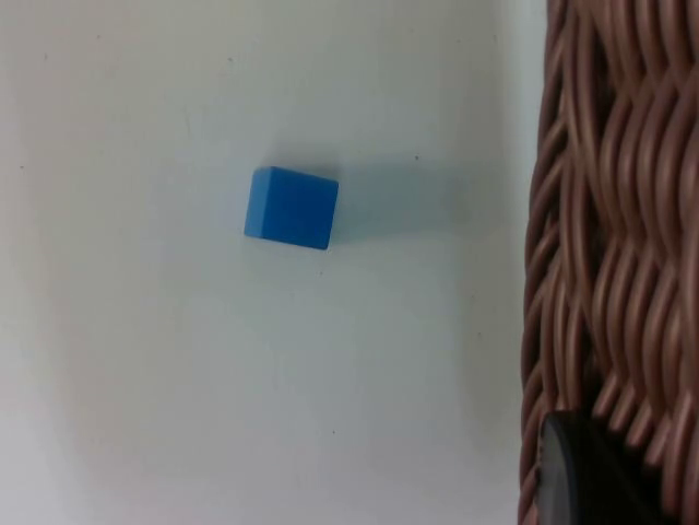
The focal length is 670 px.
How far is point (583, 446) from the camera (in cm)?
12.5
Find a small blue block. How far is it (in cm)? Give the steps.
Position in the image: (291, 208)
Edge pixels: (248, 199), (333, 214)
Size in pixels = √((333 - 248)² + (214 - 199)²) = 86 px
Physical size ≈ 3.7 cm
Distance from the camera = focal length · physical size / size in pixels = 670 · 3.7 / 86 = 28.8 cm
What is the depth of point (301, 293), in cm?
30.0
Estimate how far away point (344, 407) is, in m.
0.31
